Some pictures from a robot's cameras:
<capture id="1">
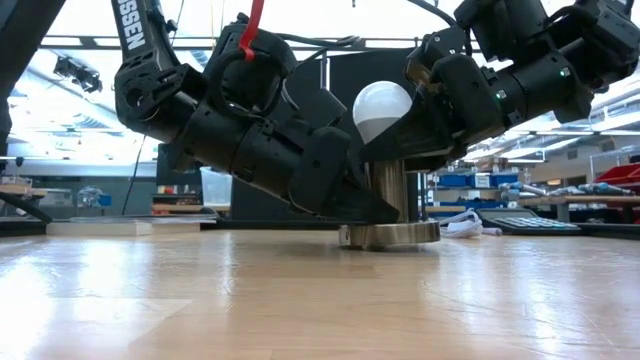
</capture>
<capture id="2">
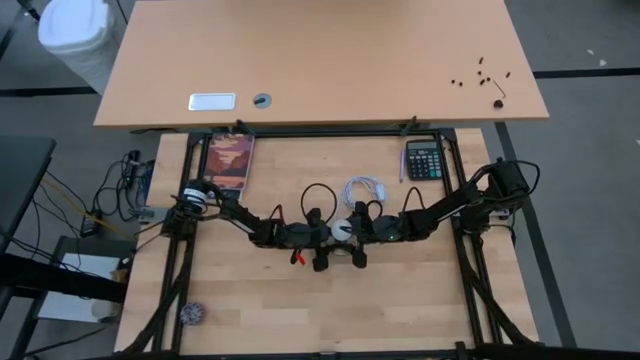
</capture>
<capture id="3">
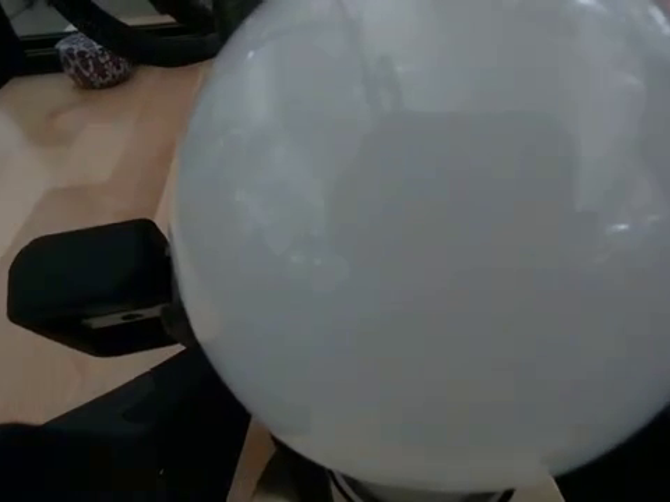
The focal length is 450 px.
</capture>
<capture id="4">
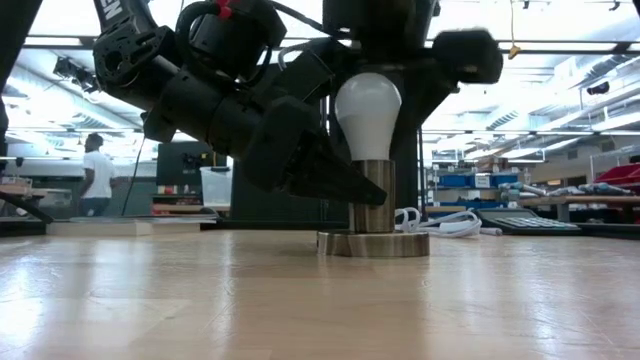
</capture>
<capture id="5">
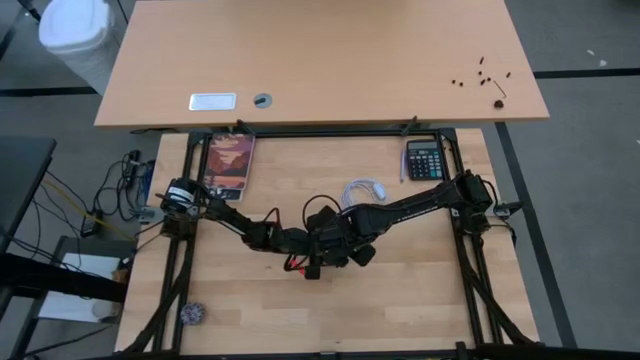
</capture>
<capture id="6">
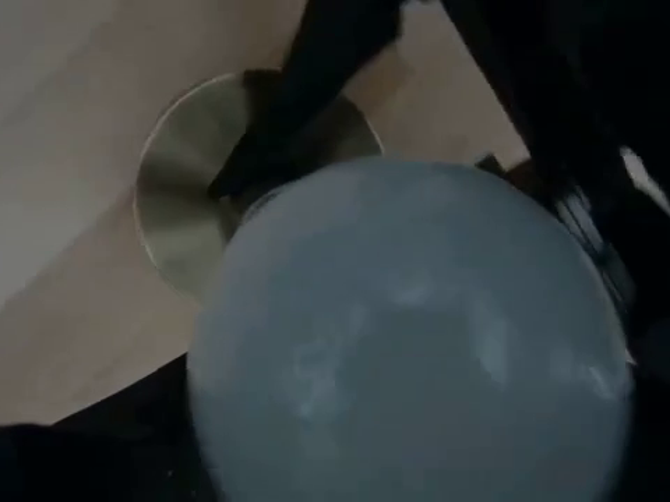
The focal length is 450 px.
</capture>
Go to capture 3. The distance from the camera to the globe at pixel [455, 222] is 51 millimetres.
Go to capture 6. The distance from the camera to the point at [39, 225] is 167 millimetres.
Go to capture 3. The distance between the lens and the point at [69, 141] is 366 millimetres.
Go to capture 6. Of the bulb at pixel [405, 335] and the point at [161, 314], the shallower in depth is the bulb at pixel [405, 335].
